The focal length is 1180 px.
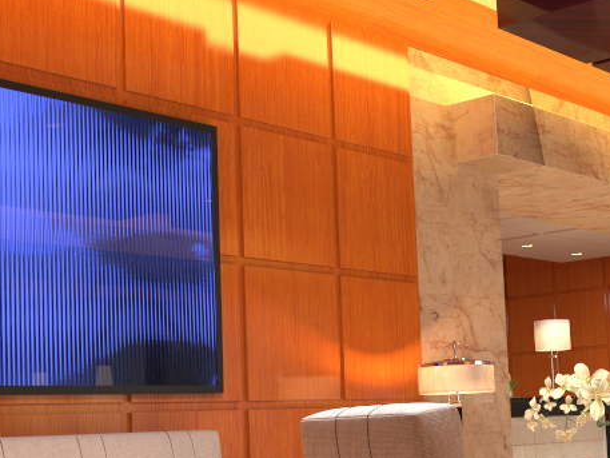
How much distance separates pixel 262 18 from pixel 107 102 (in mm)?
1323

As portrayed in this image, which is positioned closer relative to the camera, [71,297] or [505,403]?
[71,297]

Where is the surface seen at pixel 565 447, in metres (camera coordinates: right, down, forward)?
(2.64, 2.22, 11.77)

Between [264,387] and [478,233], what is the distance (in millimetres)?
2473

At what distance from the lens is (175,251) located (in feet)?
20.3

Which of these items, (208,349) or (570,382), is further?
(208,349)

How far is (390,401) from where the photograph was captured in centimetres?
739

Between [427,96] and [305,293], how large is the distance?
1.97m

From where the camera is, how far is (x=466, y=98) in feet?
27.9

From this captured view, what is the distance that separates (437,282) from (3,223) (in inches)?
133

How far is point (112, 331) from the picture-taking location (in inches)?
230

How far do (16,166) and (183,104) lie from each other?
3.92 ft

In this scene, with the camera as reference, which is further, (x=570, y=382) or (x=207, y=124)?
(x=207, y=124)

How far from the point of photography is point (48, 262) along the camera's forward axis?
5.63 m

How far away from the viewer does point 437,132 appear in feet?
26.9

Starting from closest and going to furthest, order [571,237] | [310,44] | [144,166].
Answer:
[144,166] < [310,44] < [571,237]

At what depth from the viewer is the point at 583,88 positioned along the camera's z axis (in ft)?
32.0

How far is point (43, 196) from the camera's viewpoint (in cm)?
566

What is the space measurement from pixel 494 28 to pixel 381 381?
120 inches

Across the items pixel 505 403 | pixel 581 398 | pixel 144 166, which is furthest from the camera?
pixel 505 403

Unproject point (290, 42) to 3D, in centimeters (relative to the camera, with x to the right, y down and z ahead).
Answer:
(-8, -111, 716)

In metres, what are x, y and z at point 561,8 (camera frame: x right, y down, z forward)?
(1.49, -1.28, 6.87)

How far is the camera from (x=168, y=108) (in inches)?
252
